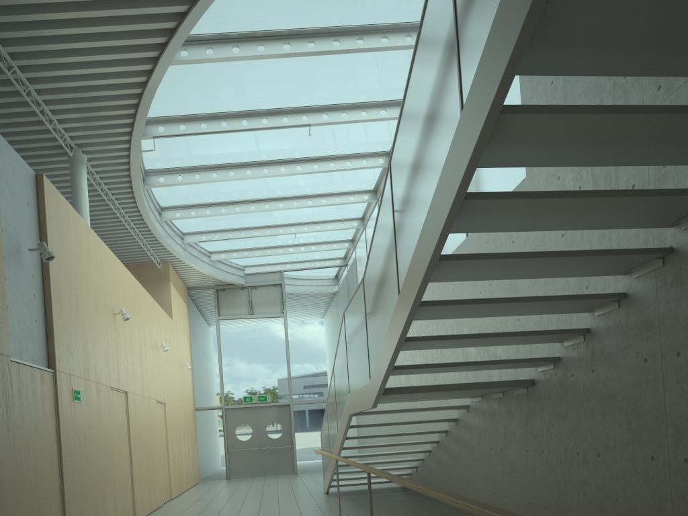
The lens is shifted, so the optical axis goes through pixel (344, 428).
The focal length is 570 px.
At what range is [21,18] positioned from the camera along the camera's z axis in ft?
17.3

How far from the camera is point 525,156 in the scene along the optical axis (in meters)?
2.75

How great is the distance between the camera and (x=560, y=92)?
183 inches

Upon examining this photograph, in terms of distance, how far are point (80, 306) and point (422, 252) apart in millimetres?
5128

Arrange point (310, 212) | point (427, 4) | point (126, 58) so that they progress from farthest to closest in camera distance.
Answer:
point (310, 212) > point (126, 58) > point (427, 4)

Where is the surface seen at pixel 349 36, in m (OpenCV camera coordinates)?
(0.06, -4.73, 6.88)

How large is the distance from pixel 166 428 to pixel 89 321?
499 centimetres

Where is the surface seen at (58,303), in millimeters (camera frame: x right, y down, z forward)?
(-3078, -1351, 6145)

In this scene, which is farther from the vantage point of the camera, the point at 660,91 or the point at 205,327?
the point at 205,327

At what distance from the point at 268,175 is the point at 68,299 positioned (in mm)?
5059

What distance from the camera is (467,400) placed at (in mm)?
7317

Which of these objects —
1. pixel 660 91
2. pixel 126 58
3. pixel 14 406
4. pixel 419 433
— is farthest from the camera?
pixel 419 433

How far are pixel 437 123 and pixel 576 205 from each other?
2.79 feet

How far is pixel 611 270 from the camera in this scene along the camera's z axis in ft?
12.5

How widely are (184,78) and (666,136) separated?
21.9ft

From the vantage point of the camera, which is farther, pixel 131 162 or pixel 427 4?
pixel 131 162

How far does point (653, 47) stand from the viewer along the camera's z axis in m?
2.24

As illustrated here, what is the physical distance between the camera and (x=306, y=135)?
931cm

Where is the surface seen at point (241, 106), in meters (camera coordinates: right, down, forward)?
(-1.47, -4.62, 8.18)

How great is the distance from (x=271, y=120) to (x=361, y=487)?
6893mm

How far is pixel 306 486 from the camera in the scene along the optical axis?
13.1 metres

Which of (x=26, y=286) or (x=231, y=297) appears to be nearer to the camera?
(x=26, y=286)

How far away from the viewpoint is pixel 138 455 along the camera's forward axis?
9.27 m
